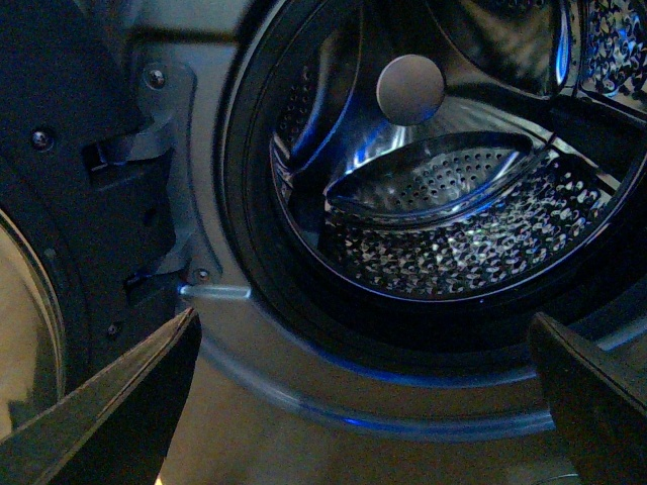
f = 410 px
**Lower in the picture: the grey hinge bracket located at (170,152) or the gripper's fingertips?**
the gripper's fingertips

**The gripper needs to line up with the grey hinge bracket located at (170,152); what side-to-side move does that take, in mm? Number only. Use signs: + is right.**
-106

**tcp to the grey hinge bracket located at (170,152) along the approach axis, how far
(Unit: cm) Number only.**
17.1

